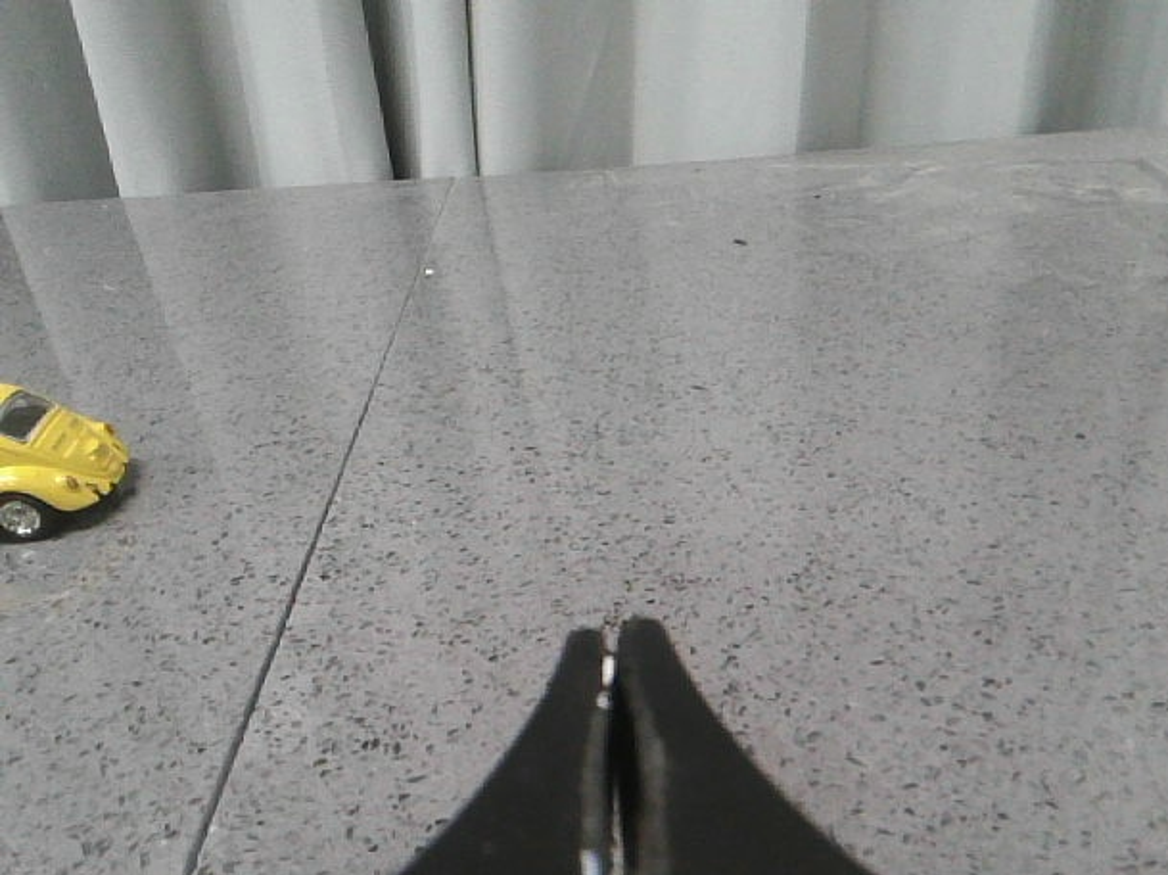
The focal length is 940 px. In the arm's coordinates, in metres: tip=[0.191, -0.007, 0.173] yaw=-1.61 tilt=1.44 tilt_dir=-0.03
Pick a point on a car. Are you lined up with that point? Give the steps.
Car: pixel (62, 459)
Going straight down, the gripper lands: below the picture
Gap right in the picture ≈ -0.170 m
Gap up in the picture ≈ 0.159 m
Picture right, in the arm's axes = (cos(yaw), sin(yaw)) = (cos(-1.61), sin(-1.61)) = (-0.039, -0.999)
Picture up, in the arm's axes = (-sin(yaw), cos(yaw)) = (0.999, -0.039)
Move = gap right × picture right + gap up × picture up = -0.170 × (-0.039, -0.999) + 0.159 × (0.999, -0.039) = (0.165, 0.164) m
Goal = tip + move = (0.191, -0.007) + (0.165, 0.164) = (0.356, 0.157) m
Length of the move = √(0.165² + 0.164²) = 0.233 m
Lined up (within 0.02 m)? 0.233 ≥ 0.02, so no
